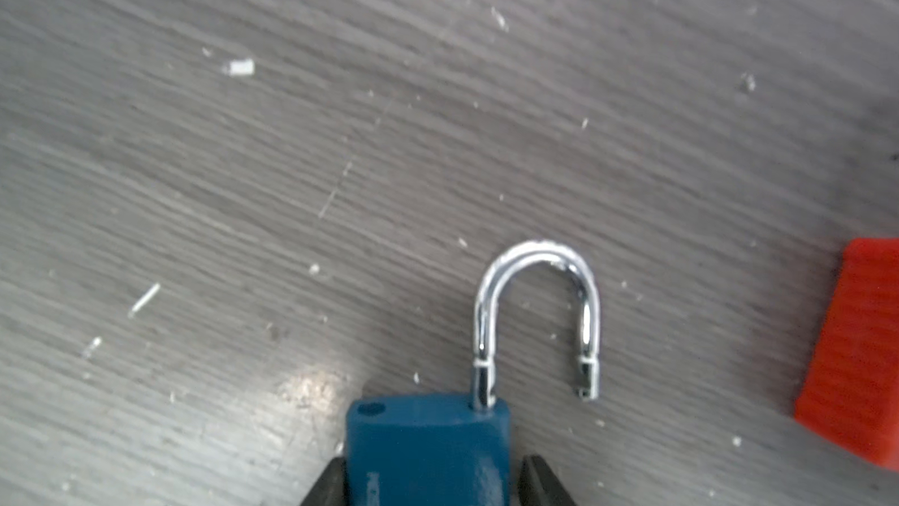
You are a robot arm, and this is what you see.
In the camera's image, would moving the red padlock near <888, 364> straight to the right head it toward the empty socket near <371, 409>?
No.
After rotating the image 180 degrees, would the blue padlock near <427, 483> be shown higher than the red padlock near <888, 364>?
Yes.
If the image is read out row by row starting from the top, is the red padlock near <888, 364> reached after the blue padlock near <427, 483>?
No.
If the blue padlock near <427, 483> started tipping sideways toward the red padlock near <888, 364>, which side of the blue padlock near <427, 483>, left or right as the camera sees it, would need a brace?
Right.
